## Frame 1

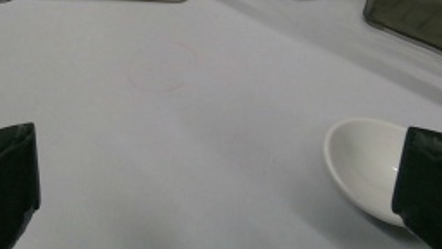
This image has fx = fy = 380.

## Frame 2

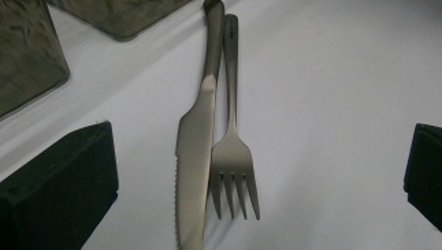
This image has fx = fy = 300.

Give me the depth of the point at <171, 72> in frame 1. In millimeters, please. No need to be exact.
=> 198mm.
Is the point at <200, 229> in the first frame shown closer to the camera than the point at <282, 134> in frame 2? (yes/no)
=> Yes.
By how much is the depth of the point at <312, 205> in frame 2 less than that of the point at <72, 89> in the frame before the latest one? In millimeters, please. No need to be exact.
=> 37mm.
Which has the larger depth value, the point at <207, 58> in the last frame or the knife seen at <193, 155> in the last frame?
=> The point at <207, 58> in the last frame.
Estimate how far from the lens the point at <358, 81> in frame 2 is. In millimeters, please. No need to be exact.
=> 224mm.
